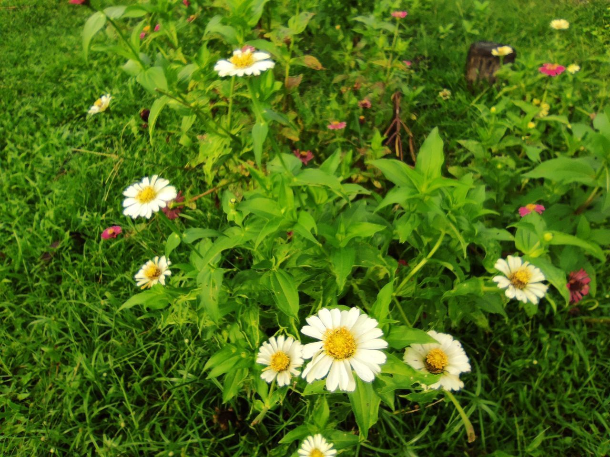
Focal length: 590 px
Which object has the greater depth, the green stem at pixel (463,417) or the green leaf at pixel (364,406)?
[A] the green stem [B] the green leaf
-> A
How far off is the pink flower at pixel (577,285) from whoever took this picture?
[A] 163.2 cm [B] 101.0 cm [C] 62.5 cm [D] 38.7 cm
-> C
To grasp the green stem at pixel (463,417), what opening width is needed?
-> 0.5 cm
